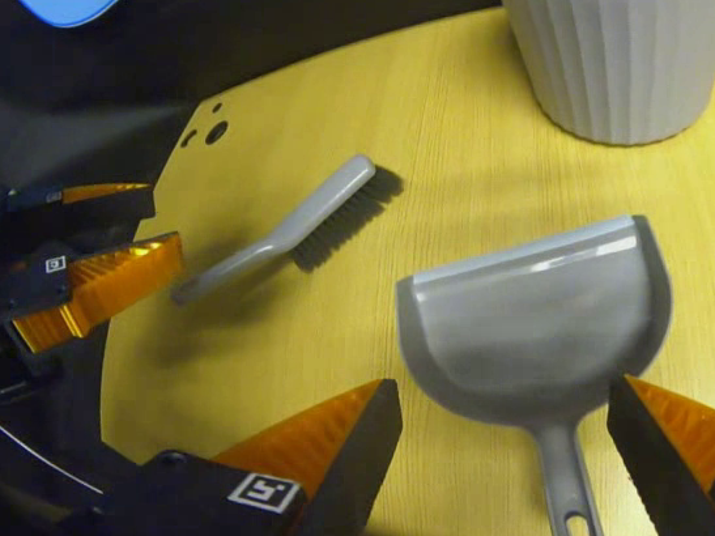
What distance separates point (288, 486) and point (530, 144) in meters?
0.385

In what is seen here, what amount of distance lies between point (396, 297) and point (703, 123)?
0.341 m

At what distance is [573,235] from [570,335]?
8.8cm

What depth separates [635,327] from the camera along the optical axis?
0.800ft

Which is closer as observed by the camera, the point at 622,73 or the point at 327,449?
the point at 327,449

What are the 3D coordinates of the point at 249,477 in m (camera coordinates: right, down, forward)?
(-0.031, 0.058, 0.089)

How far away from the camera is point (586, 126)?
0.308m

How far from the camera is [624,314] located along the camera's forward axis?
0.253 m

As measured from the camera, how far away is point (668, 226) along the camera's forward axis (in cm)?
25.8

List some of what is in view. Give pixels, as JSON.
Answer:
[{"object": "grey dustpan", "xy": [536, 326]}, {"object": "ribbed grey garbage bin", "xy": [622, 13]}]

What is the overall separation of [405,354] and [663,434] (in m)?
0.227

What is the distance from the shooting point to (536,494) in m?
0.237

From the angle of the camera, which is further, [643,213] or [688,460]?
[643,213]

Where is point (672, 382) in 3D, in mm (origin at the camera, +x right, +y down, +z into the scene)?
(202, 100, 216)

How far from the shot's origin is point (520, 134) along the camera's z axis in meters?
0.374

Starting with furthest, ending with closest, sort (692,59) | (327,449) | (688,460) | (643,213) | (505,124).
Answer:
(505,124) > (643,213) > (692,59) > (327,449) > (688,460)

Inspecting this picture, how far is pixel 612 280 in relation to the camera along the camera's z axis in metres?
0.266

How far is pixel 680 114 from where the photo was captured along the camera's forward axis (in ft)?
0.829
